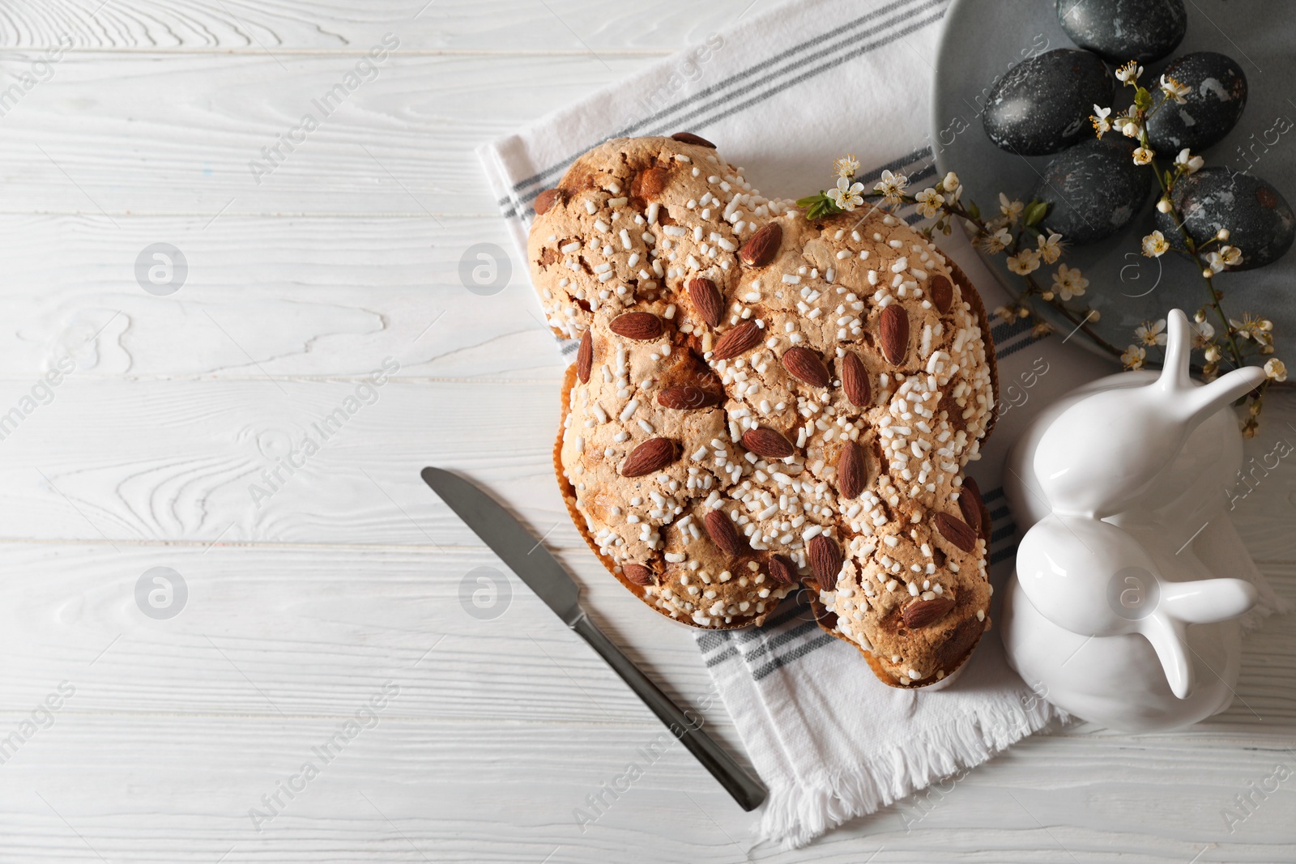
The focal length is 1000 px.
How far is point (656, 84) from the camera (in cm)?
47.8
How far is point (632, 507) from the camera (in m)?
0.402
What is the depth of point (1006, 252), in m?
0.436
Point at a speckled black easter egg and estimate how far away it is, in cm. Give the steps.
Pixel: (1046, 101)
Edges: (988, 135), (1106, 66)
Span in pixels = sqrt((1106 - 988)^2 + (135 - 66)^2) = 137 px
Physical span: about 5.5 cm
Depth = focal length * physical span / span in pixels = 1000 * 5.5 / 137 = 40.1 cm
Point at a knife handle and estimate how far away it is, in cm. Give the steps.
Pixel: (675, 719)
Edges: (577, 618), (758, 805)
Span in pixels = sqrt((758 - 577)^2 + (805 - 618)^2) = 260 px
Physical span: about 12.1 cm
Depth = focal length * physical span / span in pixels = 1000 * 12.1 / 260 = 46.5 cm
